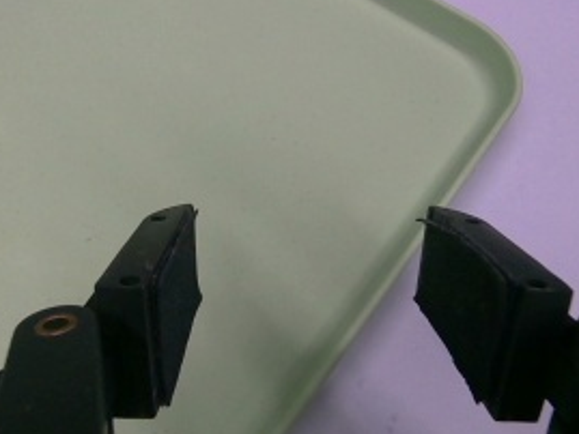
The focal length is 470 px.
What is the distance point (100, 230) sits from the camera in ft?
0.52

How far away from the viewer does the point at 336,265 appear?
164mm

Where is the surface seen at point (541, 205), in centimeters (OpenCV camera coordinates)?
(9.7, -0.5, 18.6)

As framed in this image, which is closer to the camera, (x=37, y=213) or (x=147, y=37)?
(x=37, y=213)

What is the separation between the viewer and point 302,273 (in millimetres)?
161

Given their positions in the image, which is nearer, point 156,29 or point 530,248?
point 530,248

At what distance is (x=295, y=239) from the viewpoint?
166 millimetres

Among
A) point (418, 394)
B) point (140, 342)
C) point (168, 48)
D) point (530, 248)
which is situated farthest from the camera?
point (168, 48)

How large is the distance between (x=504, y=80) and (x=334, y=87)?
72 millimetres

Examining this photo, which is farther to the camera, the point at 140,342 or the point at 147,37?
the point at 147,37

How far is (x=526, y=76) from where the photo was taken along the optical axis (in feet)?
0.70

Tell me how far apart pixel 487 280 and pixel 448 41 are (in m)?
0.17

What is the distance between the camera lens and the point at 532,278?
0.245ft

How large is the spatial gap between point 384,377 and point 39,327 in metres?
0.11

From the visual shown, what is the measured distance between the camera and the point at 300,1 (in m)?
0.22

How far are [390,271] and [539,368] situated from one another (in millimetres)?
79

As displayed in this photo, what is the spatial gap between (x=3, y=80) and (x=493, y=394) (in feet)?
0.65

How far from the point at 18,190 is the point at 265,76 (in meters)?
0.10

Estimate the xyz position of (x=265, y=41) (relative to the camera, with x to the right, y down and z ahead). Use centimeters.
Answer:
(-1.1, -7.6, 20.4)

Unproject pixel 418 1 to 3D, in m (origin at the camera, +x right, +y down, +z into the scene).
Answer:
(0.058, -0.098, 0.214)

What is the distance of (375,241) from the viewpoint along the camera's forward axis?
0.555 ft

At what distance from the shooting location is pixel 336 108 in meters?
0.19

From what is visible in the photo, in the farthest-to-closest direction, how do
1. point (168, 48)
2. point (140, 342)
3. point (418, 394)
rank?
1. point (168, 48)
2. point (418, 394)
3. point (140, 342)
